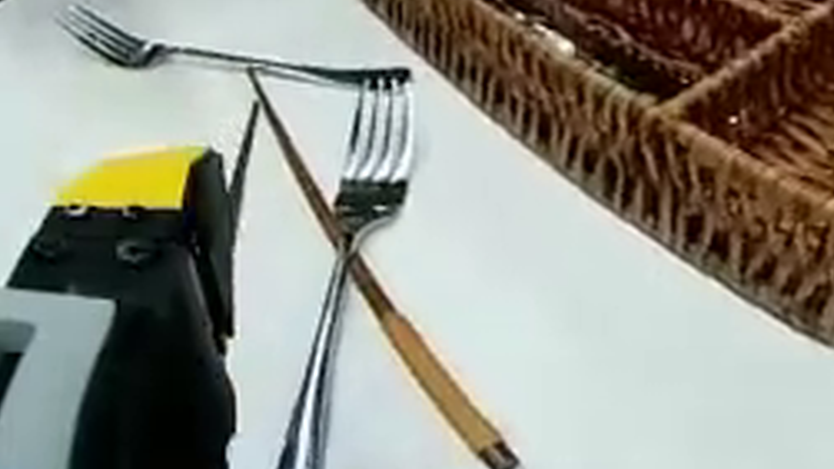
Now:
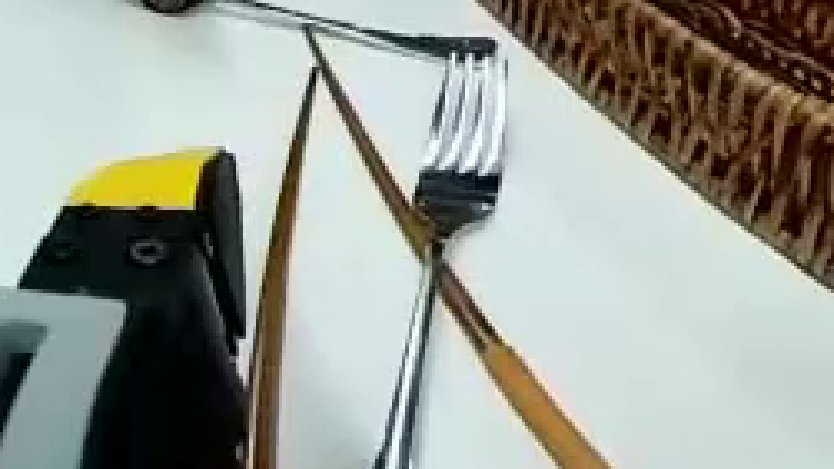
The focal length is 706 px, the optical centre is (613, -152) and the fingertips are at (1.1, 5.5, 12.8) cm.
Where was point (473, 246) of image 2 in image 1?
[381, 239]
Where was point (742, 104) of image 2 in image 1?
[593, 105]
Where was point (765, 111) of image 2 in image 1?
[610, 109]
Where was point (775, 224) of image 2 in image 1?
[640, 209]
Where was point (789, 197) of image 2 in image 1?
[645, 185]
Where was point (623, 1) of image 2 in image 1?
[498, 24]
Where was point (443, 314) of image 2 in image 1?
[353, 293]
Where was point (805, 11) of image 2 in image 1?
[681, 22]
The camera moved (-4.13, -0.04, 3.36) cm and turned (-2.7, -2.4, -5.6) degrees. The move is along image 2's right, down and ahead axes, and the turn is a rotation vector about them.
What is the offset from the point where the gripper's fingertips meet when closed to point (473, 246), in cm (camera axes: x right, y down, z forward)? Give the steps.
In image 1: (381, 239)
Lens distortion: too large to triangulate
Depth ≈ 17.8 cm
Right of the camera ≈ -4.1 cm
Down from the camera ≈ 11.5 cm
From the fingertips = (right, down, depth) - fingertips = (-4.1, 11.5, 17.8) - (1.1, 5.5, 12.8) = (-5.2, 6.0, 5.0) cm
Between the fingers? no
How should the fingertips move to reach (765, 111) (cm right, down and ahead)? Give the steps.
In image 1: (610, 109)
Lens distortion: too large to triangulate
Depth ≈ 17.9 cm
Right of the camera ≈ 4.1 cm
Down from the camera ≈ 7.1 cm
From the fingertips = (right, down, depth) - fingertips = (4.1, 7.1, 17.9) - (1.1, 5.5, 12.8) = (3.0, 1.6, 5.1) cm
Between the fingers? no
